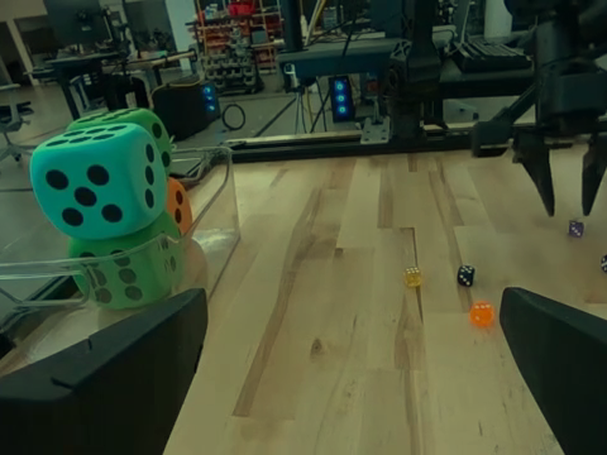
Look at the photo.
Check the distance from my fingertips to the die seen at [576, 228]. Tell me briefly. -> 407 millimetres in a straight line.
